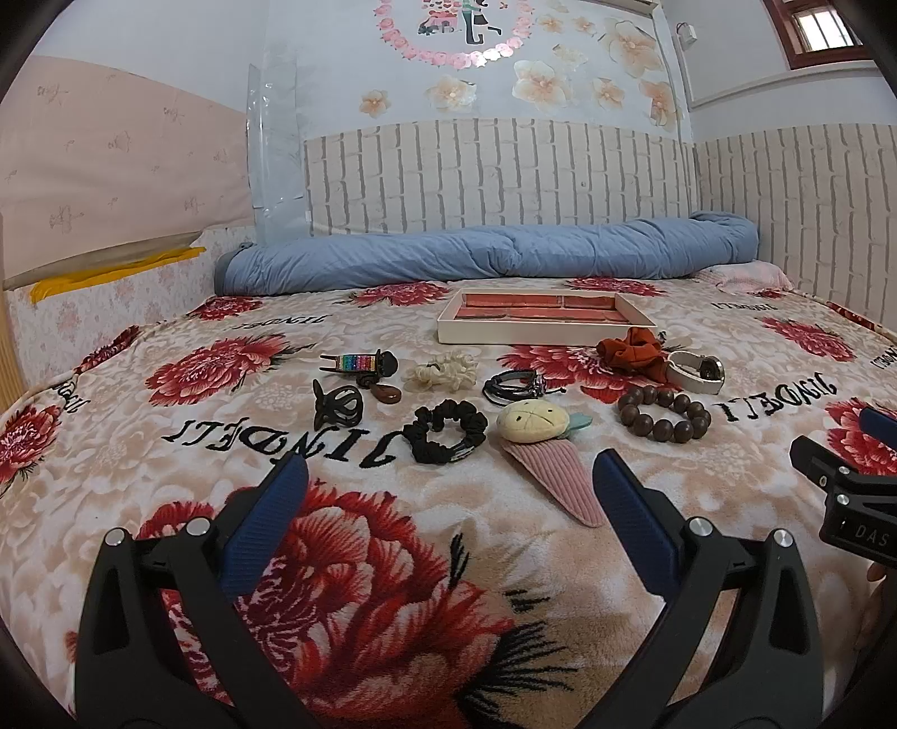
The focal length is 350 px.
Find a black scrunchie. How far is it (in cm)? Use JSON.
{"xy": [471, 421], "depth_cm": 28.1}
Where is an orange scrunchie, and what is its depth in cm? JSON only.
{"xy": [639, 353], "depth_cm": 36.3}
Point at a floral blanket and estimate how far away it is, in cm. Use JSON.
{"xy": [419, 596], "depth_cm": 14.3}
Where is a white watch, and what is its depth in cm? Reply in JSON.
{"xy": [708, 370], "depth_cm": 33.4}
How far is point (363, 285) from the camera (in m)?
0.990
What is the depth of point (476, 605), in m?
0.137
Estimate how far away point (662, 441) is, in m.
0.250
